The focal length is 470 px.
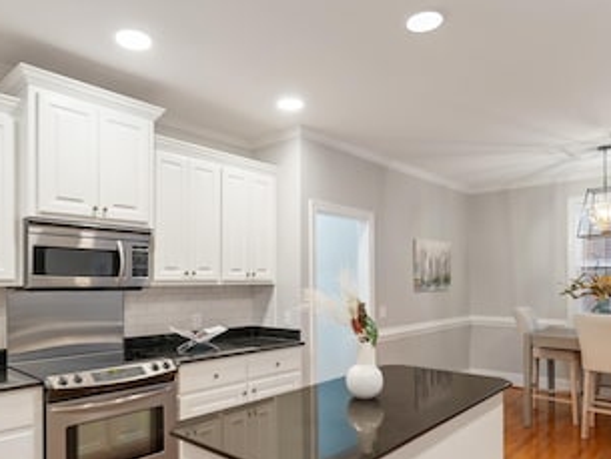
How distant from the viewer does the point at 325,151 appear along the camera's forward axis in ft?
13.9

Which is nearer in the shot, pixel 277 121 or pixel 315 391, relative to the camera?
pixel 315 391

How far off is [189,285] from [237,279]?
14.9 inches

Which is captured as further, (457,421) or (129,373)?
(129,373)

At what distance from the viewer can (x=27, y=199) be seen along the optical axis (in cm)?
252

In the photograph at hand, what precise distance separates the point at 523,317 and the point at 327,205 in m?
2.41

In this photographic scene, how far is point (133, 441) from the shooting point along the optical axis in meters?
2.53

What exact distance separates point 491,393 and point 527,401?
2.91 m

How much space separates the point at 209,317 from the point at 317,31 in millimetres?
2307

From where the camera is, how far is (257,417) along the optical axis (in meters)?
1.64

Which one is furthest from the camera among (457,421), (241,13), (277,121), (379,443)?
(277,121)

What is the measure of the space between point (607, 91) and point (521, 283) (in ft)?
10.7

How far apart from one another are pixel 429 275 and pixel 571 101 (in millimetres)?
2532

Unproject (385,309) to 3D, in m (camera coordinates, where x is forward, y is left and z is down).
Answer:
(4.67, -0.80, 0.83)

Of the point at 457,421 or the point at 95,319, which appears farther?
the point at 95,319

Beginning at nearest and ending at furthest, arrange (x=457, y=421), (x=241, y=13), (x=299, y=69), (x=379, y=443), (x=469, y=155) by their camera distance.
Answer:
1. (x=379, y=443)
2. (x=457, y=421)
3. (x=241, y=13)
4. (x=299, y=69)
5. (x=469, y=155)

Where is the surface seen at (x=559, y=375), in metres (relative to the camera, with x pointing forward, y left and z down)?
(5.65, -3.10, 1.82)

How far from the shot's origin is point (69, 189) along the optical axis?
265 centimetres

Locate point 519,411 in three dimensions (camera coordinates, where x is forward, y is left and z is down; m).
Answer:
(4.84, -2.26, 1.96)

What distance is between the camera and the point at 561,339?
435cm

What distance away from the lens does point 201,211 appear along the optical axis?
11.4ft

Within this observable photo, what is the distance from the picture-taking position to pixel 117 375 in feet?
8.08

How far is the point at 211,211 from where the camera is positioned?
3519mm
